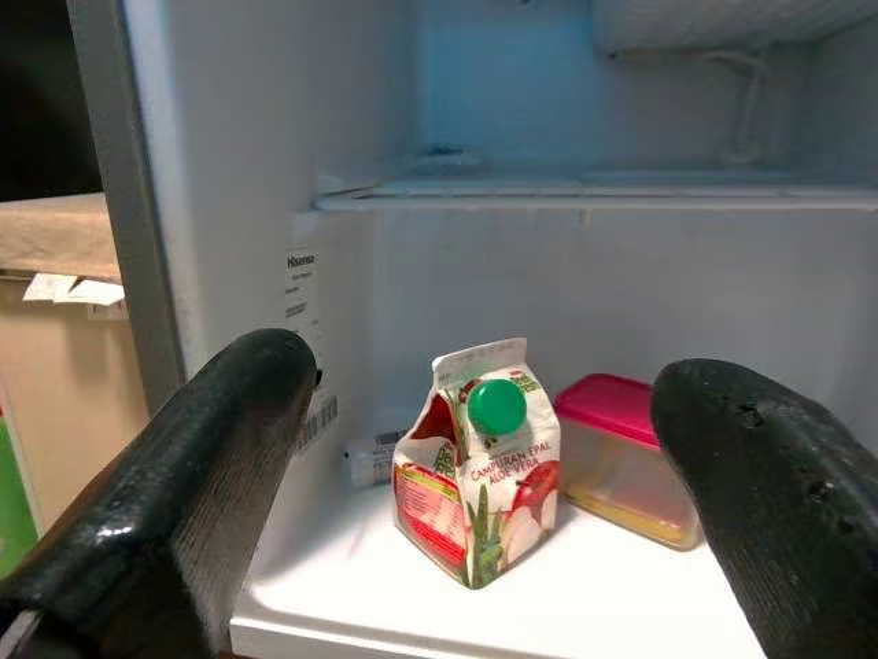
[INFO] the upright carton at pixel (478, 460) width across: 90mm
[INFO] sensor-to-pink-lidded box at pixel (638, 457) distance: 298mm
